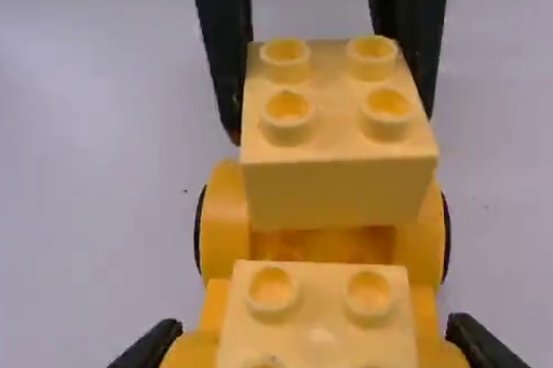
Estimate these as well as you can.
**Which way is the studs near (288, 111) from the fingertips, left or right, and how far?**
0.6 cm to the left.

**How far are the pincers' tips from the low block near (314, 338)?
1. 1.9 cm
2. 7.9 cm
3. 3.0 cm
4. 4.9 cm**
3

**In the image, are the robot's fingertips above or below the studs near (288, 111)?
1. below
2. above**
1

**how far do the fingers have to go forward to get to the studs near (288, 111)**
0.5 cm.

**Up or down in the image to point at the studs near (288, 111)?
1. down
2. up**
2

